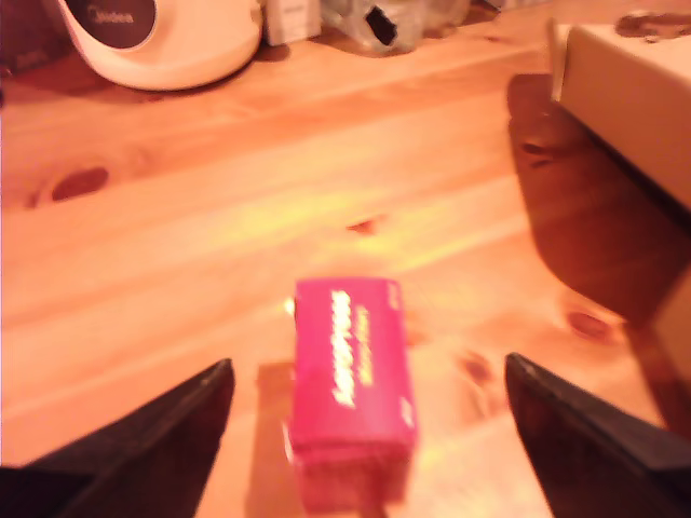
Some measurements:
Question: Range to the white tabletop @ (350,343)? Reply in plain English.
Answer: This image doesn't seem to have a white tabletop in it.

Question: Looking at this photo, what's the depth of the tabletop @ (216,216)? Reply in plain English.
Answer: In camera coordinates, the tabletop @ (216,216) has a depth of 30.1 cm.

